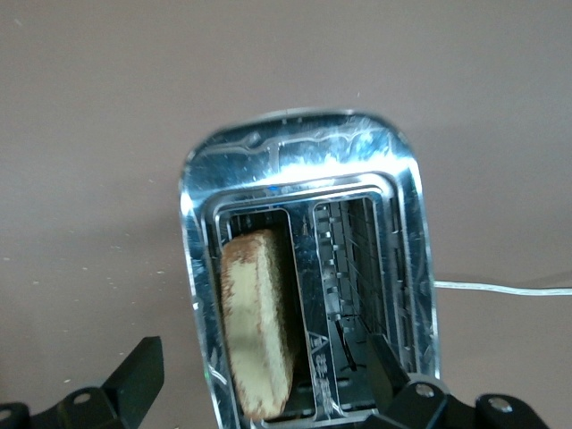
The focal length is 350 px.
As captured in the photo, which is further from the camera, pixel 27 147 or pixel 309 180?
pixel 27 147

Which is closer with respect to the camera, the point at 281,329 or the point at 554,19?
the point at 281,329

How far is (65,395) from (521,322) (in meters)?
0.55

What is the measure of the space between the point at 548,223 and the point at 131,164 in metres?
0.47

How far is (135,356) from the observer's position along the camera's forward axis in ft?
0.43

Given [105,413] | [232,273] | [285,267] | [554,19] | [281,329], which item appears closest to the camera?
[105,413]

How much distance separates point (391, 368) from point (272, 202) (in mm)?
118

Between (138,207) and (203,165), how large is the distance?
21.7cm

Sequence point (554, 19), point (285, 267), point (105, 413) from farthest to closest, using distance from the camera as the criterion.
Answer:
point (554, 19), point (285, 267), point (105, 413)

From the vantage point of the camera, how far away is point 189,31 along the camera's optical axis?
36.6 cm

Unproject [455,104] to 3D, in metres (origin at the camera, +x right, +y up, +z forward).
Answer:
(0.183, 0.122, 0.376)

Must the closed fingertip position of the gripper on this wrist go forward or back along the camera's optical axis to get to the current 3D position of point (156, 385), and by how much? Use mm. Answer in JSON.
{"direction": "back", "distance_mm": 21}

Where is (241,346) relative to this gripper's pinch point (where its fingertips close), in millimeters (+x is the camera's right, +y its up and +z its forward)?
(-13, -7, 12)

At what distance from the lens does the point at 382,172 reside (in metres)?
0.20

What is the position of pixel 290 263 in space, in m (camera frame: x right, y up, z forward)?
(0.002, -0.031, 0.226)

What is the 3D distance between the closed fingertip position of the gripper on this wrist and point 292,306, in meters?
0.07

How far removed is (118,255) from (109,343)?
4.20 inches

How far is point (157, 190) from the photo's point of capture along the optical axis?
0.38m

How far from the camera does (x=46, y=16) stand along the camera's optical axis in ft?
1.19

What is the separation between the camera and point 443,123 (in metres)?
0.38

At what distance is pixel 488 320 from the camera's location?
402 mm

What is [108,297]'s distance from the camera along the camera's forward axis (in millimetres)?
396

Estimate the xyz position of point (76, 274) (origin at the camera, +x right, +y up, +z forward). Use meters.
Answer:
(-0.242, -0.067, 0.393)

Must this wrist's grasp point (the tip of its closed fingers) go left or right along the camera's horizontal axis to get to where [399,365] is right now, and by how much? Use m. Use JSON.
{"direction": "right", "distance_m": 0.050}

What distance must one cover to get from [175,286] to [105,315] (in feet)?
0.30

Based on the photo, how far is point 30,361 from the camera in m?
0.40

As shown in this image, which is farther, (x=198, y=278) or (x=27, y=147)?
(x=27, y=147)
